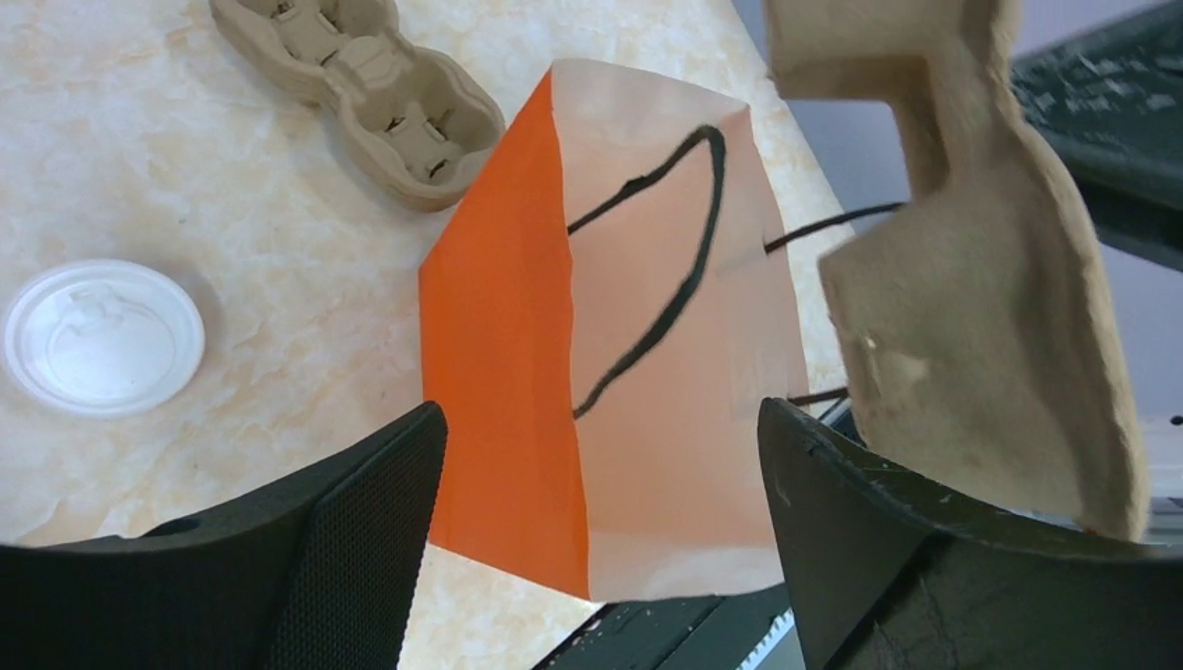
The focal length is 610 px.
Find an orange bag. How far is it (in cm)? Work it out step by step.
Location: (523, 292)
Edge pixels: (599, 63), (626, 599)
Apparent size = √((626 − 599)² + (599 − 63)²) = 537 px
Physical size ≈ 21.1 cm
Depth = focal length × physical size / apparent size = 610 × 21.1 / 537 = 24.0 cm
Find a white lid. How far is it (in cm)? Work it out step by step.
Location: (105, 331)
Edge pixels: (103, 260), (103, 418)
Apparent size = 418 − 260 = 158 px
Physical size ≈ 9.3 cm
Depth = focal length × physical size / apparent size = 610 × 9.3 / 158 = 35.9 cm
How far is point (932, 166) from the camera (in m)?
0.142
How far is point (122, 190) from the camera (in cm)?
39.4
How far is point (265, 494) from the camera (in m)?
0.087
